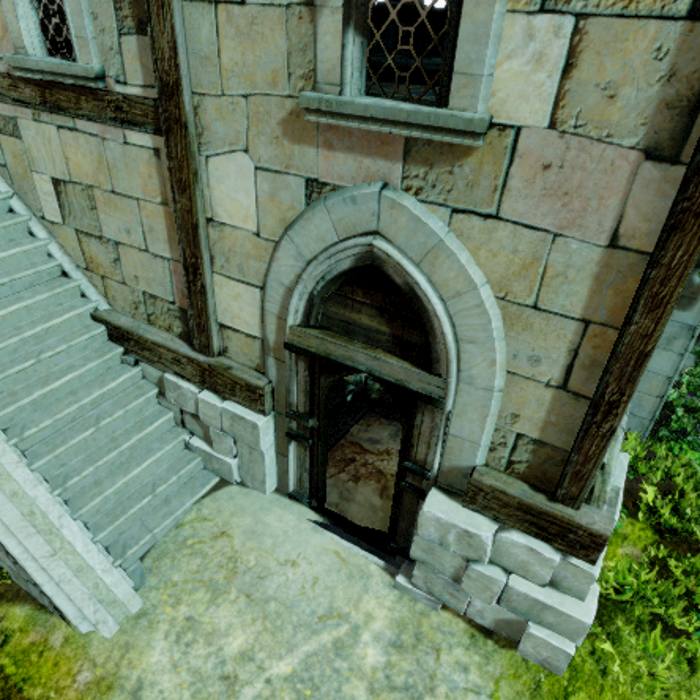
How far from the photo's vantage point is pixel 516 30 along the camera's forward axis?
321 centimetres

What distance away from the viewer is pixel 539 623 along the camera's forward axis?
4.71 m

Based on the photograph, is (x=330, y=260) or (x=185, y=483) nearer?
(x=330, y=260)

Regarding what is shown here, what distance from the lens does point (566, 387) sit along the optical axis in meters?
4.03

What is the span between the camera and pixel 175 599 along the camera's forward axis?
547 cm

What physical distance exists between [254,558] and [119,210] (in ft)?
14.4

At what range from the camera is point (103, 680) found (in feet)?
15.5

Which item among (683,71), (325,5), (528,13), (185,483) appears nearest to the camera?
(683,71)

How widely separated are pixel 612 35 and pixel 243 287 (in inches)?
149

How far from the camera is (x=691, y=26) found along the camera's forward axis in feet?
9.16

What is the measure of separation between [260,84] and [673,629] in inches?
264

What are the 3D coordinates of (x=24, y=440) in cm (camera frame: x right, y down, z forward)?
(-370, 104, 566)

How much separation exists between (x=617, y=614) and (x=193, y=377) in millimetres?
5565

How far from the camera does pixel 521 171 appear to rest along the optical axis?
11.6 feet

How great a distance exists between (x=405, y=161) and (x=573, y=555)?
3664 mm

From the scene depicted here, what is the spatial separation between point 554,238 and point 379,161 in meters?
1.45

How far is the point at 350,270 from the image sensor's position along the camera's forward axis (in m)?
4.57

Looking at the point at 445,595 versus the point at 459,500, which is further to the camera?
the point at 445,595

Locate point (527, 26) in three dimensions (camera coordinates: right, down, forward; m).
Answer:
(1.07, -1.95, 3.16)

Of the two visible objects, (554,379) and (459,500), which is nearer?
(554,379)

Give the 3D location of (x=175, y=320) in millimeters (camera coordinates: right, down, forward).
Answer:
(-2186, -352, 6328)

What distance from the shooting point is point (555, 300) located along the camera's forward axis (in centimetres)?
378

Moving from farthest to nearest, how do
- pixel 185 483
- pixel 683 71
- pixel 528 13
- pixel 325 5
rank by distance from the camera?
pixel 185 483 > pixel 325 5 > pixel 528 13 > pixel 683 71
